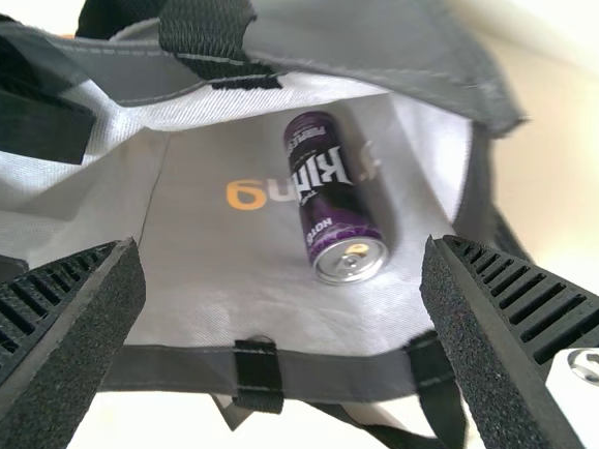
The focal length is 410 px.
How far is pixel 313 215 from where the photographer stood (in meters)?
0.301

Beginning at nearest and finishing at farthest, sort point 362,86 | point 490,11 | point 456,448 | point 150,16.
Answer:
point 362,86 → point 150,16 → point 456,448 → point 490,11

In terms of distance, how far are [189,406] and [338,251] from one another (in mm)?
205

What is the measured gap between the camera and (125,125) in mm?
174

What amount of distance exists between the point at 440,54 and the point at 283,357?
0.711ft

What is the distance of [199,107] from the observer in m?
0.160

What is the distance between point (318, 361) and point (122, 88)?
215mm

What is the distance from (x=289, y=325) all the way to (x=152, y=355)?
0.331ft

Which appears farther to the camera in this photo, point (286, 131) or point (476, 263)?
point (286, 131)

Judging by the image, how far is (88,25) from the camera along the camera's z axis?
19.4cm

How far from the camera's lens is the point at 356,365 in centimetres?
28.4

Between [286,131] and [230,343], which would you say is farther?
[286,131]

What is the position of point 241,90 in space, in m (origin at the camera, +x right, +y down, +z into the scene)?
(-0.021, -0.050, 0.151)

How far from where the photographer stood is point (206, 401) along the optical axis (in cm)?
35.9

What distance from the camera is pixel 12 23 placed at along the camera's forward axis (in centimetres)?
15.3

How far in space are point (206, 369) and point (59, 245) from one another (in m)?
0.108

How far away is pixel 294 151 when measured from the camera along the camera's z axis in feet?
1.136

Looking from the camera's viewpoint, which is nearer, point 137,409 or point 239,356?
point 239,356

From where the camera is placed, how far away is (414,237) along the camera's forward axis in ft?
1.014

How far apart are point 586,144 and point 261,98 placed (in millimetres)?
300

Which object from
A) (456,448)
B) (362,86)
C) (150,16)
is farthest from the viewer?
(456,448)

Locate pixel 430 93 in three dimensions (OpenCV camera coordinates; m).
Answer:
(0.043, -0.043, 0.132)

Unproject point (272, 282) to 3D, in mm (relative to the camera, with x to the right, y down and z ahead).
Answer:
(-21, 46, 321)
